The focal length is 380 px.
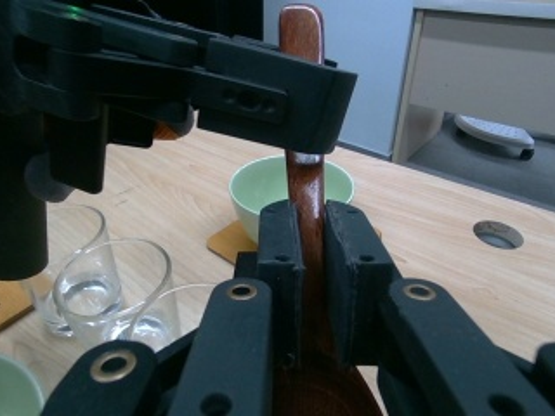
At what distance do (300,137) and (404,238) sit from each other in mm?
333

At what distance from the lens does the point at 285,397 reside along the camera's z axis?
0.266ft

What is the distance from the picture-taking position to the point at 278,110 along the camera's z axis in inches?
3.87

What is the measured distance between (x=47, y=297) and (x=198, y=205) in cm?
21.1

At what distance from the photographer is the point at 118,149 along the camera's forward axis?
587mm

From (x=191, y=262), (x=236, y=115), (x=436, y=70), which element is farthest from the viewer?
(x=436, y=70)

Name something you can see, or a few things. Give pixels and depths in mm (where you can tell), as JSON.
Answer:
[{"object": "brown wooden spoon", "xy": [306, 186], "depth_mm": 98}, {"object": "drinking glasses", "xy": [113, 283]}]

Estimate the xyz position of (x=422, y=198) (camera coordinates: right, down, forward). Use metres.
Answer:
(0.180, -0.012, 0.468)

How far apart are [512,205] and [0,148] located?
1.647 ft

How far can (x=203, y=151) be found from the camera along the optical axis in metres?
0.581

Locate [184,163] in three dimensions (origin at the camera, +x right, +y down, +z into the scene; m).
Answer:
(-0.135, -0.065, 0.549)

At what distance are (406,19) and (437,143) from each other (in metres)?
0.769

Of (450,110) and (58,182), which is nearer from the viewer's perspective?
(58,182)

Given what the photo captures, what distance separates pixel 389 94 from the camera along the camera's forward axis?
61.64 inches

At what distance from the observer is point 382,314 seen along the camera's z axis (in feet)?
0.235

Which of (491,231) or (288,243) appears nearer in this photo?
(288,243)

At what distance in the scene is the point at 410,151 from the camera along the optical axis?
1.801 metres

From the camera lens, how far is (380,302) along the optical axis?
0.073m
